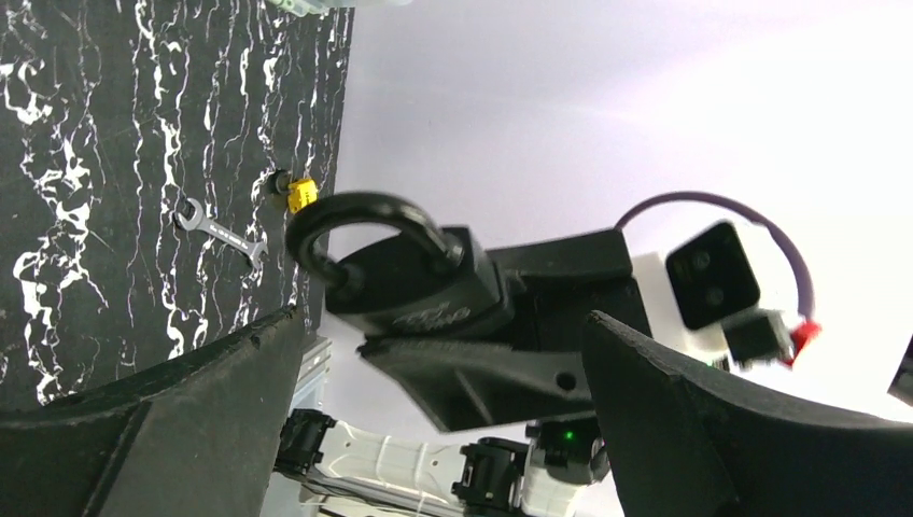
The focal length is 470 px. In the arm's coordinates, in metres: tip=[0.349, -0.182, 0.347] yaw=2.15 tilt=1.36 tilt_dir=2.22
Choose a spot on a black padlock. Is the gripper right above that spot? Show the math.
Black padlock: at (425, 292)
Where the gripper would land: (430, 316)
Gap right in the image ≈ 0.001 m
Gap up in the image ≈ 0.010 m
Image right, in the arm's axes = (cos(yaw), sin(yaw)) = (cos(2.15), sin(2.15)) = (-0.547, 0.837)
Image up, in the arm's axes = (-sin(yaw), cos(yaw)) = (-0.837, -0.547)
Move = gap right × image right + gap up × image up = 0.001 × (-0.547, 0.837) + 0.010 × (-0.837, -0.547) = (-0.009, -0.005) m
Target = tip + move = (0.349, -0.182) + (-0.009, -0.005) = (0.340, -0.187) m
Length of the move = √((-0.009)² + (-0.005)²) = 0.010 m
Lined up (within 0.02 m)? 0.010 < 0.02, so yes
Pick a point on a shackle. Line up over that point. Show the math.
Shackle: at (360, 210)
Where the gripper would land: (430, 316)
Gap right in the image ≈ -0.004 m
Gap up in the image ≈ 0.043 m
Image right, in the arm's axes = (cos(yaw), sin(yaw)) = (cos(2.15), sin(2.15)) = (-0.547, 0.837)
Image up, in the arm's axes = (-sin(yaw), cos(yaw)) = (-0.837, -0.547)
Move = gap right × image right + gap up × image up = -0.004 × (-0.547, 0.837) + 0.043 × (-0.837, -0.547) = (-0.034, -0.027) m
Target = tip + move = (0.349, -0.182) + (-0.034, -0.027) = (0.315, -0.209) m
Length of the move = √((-0.034)² + (-0.027)²) = 0.043 m
Lined up before the move (within 0.02 m)? 0.043 ≥ 0.02, so no
